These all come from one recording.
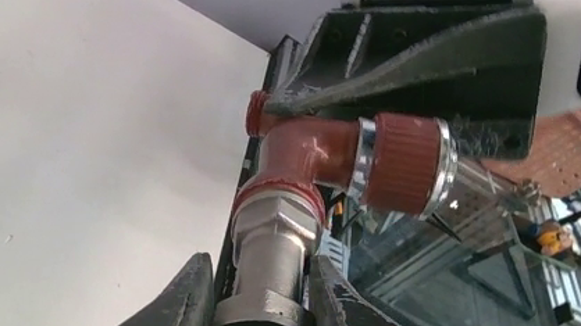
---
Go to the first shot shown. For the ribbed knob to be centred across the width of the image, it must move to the left.
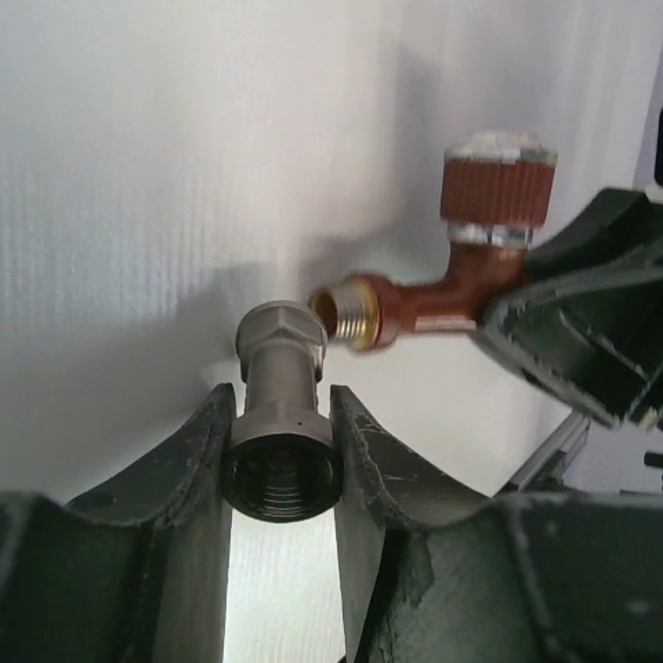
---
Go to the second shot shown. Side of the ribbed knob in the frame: right.
